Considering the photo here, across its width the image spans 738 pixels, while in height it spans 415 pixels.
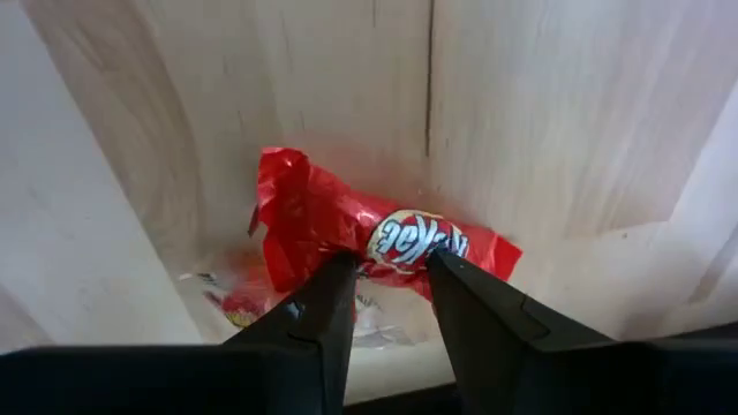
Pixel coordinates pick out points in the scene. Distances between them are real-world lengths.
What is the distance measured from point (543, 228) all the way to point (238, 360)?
12.6 centimetres

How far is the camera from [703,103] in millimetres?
115

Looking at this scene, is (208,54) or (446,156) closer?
(208,54)

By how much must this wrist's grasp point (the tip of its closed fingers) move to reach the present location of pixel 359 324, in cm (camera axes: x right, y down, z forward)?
(-1.3, 2.8, 3.7)

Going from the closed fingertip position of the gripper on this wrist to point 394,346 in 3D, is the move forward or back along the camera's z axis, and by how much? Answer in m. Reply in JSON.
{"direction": "forward", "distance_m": 0.051}

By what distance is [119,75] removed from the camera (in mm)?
87

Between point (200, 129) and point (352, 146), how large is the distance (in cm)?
4.0

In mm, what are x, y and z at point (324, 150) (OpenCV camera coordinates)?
(-12, -15, 105)

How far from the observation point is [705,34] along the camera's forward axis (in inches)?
4.05

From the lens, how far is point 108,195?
0.103m

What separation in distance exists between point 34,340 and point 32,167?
0.072m

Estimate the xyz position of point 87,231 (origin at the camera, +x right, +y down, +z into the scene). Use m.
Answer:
(-0.081, 0.008, 0.108)

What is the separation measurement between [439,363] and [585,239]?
0.084m

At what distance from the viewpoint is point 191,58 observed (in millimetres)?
87

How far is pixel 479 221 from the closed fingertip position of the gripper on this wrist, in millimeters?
36

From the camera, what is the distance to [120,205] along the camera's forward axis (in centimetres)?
10.5

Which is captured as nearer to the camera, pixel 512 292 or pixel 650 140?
pixel 512 292

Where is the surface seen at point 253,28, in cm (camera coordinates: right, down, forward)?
(-2.6, -4.0, 8.6)

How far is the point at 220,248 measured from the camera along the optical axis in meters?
0.119

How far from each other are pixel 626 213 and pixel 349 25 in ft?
0.395

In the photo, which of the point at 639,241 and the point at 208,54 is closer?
the point at 208,54

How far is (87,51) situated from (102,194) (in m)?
0.038

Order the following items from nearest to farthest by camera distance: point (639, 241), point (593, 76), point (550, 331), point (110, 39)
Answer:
point (550, 331)
point (110, 39)
point (593, 76)
point (639, 241)

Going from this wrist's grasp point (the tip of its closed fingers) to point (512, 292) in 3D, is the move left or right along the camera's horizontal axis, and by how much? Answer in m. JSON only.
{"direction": "right", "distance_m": 0.020}

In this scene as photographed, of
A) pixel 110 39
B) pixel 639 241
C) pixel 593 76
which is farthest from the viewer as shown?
pixel 639 241

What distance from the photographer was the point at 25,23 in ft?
0.258

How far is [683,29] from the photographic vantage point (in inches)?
3.99
